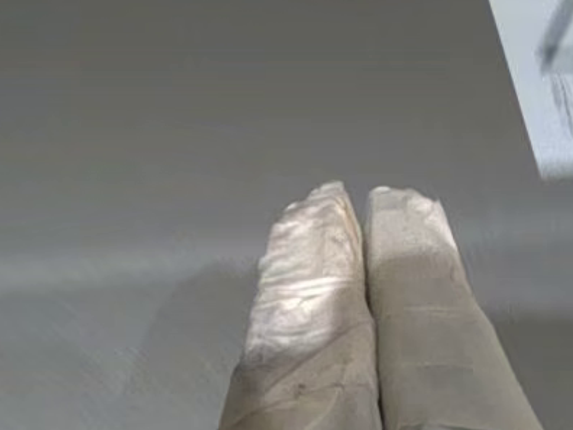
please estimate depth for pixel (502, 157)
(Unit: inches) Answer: 7.5 in
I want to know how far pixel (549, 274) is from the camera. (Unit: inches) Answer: 6.7 in
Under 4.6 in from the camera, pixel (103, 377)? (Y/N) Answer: N
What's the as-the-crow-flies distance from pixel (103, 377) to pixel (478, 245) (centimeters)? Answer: 7.2 cm
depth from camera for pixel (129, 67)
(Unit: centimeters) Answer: 20.6 cm
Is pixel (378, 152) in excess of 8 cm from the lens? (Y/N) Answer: Y
